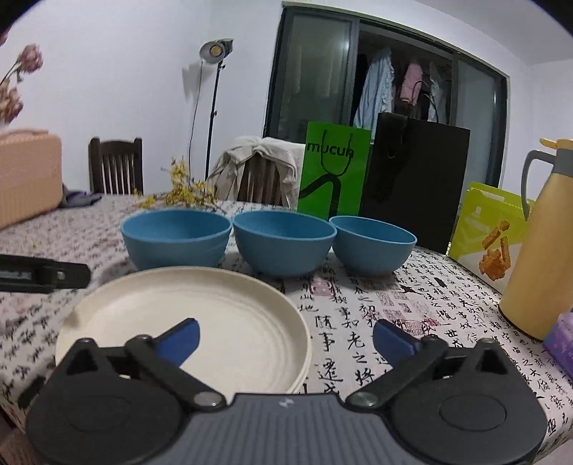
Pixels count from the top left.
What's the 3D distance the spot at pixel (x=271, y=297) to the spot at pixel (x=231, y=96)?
My estimate is 79.2 in.
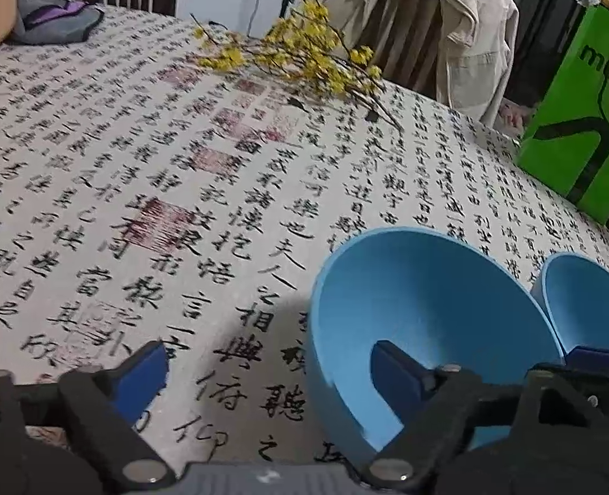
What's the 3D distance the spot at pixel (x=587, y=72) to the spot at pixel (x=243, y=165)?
My estimate is 18.8 in.
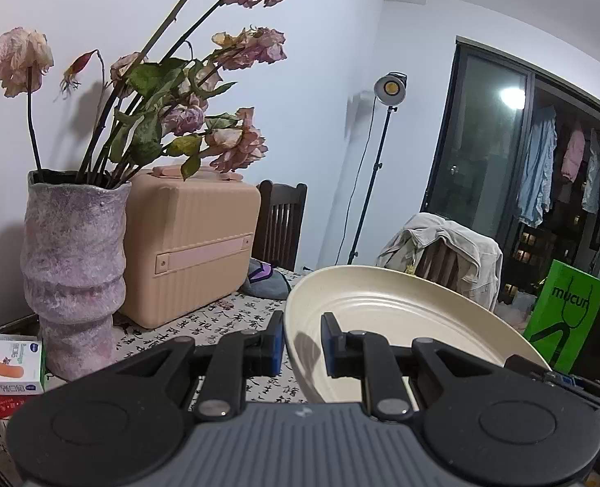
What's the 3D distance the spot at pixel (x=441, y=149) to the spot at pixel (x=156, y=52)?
My estimate is 80.0 in.
